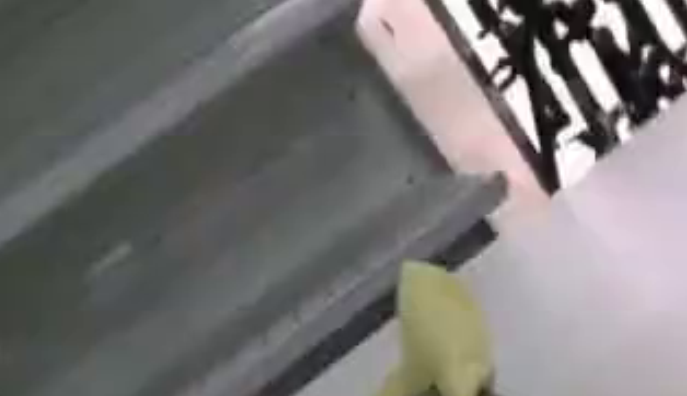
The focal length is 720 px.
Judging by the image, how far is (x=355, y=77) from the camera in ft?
4.522

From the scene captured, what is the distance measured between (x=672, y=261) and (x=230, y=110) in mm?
1088

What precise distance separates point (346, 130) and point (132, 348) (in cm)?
55.5

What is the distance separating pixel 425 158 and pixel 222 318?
1.588ft

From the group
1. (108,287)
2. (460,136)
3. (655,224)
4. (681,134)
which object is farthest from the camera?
(460,136)

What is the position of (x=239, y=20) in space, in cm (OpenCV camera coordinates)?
(-19.0, -33.0, 139.1)

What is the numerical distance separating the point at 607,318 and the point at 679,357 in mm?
66

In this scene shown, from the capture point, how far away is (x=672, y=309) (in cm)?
30.0

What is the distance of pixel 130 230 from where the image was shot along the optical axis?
132.2 centimetres

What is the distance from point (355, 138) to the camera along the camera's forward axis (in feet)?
4.512

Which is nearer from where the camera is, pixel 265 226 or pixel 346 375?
pixel 346 375

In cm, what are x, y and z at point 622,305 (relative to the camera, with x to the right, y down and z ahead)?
(13.3, 5.1, 33.1)

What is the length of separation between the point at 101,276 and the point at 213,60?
516mm

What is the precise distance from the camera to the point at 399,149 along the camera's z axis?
138.7 centimetres

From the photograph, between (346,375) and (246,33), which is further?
(246,33)

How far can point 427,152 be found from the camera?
4.569 feet

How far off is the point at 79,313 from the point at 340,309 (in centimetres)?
55.1

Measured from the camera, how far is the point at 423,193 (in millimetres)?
1282

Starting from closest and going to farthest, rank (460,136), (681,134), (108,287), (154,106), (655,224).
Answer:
1. (655,224)
2. (681,134)
3. (154,106)
4. (108,287)
5. (460,136)

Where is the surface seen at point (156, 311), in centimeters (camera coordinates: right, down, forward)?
(-33.2, 20.6, 132.6)

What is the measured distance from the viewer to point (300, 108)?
1364 mm

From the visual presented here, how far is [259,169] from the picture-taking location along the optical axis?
4.433ft

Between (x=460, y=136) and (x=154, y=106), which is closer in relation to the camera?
(x=154, y=106)
